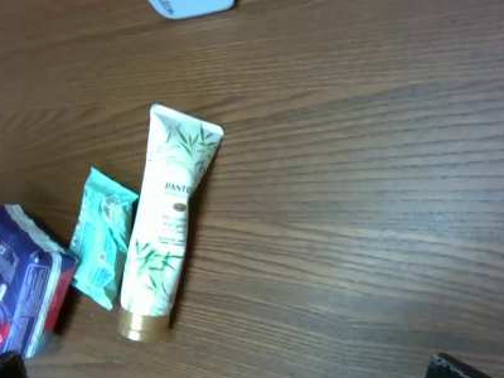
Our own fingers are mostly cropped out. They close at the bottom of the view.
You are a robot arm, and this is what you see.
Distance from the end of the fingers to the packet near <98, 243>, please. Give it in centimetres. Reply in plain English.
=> The Euclidean distance from the gripper fingertips to the packet near <98, 243> is 36 cm.
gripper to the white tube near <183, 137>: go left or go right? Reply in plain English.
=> In this image, the white tube sits on the gripper's left.
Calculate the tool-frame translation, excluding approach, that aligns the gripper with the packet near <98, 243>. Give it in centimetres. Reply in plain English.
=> In the gripper's own frame, pointing the fingers straight at the packet near <98, 243> calls for a shift of 13 cm left and 12 cm down.
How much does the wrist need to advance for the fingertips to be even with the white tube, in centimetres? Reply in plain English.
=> The along-axis distance from the fingertips to the white tube works out to 29 cm.
